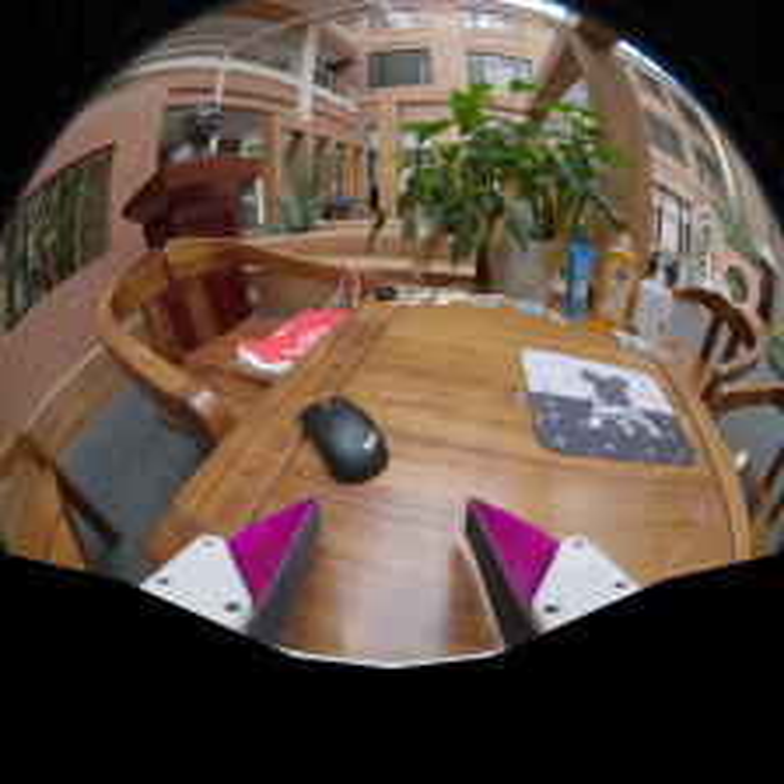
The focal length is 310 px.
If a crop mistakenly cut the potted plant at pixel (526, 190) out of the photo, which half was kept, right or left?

left

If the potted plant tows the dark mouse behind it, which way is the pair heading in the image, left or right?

right

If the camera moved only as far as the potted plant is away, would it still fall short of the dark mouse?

no

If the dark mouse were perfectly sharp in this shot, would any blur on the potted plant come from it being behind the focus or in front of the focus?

behind the focus

